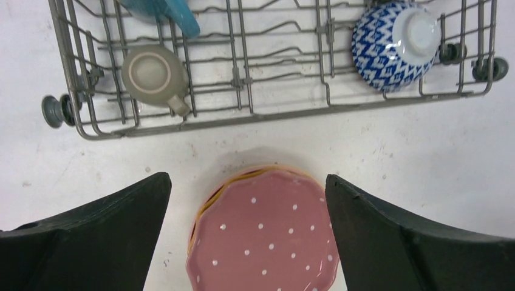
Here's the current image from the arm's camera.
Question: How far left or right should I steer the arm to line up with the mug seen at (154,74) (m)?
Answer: left by 0.096

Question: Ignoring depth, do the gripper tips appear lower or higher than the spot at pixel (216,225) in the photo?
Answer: Higher.

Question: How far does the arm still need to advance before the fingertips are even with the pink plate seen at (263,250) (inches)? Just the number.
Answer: 1.0

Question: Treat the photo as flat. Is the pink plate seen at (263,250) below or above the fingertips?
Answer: Below.

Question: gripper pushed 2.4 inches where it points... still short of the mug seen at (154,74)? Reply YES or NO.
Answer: YES.

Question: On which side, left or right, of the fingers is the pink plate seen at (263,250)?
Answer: right

